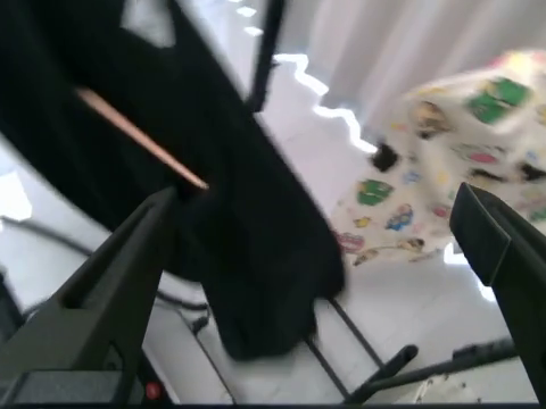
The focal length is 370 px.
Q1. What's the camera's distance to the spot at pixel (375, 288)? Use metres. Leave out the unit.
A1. 1.228

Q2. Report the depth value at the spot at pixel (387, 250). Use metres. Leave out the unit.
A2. 0.584

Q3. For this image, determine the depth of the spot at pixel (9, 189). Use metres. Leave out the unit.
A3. 1.175

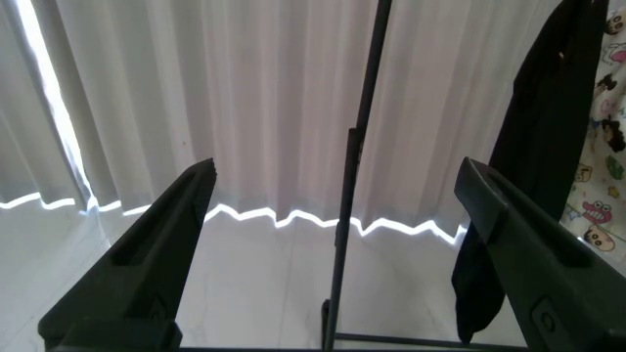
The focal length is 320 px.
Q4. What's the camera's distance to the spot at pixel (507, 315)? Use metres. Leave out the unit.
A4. 1.147

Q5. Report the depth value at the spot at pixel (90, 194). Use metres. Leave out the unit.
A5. 1.500

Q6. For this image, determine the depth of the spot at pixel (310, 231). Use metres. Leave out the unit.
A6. 1.450

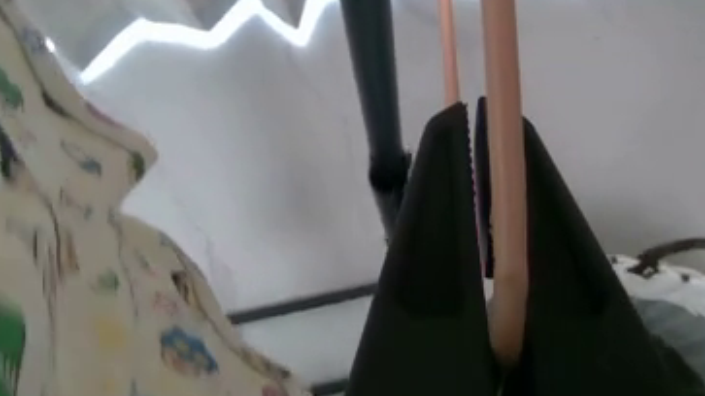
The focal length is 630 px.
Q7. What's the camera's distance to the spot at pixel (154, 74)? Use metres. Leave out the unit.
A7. 1.280

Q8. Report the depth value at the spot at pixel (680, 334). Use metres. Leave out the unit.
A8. 0.822

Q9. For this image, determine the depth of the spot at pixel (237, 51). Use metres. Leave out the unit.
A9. 1.275

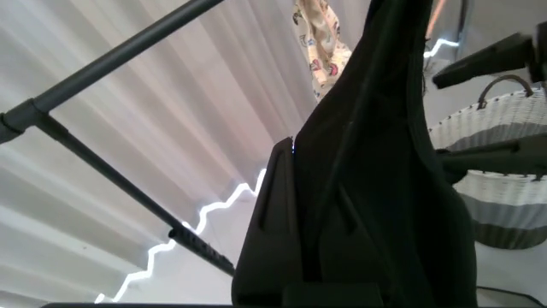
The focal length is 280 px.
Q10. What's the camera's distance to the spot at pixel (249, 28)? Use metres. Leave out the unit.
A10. 1.145

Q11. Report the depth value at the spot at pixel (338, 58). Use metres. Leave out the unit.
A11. 0.606

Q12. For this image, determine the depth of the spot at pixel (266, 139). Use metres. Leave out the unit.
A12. 1.523

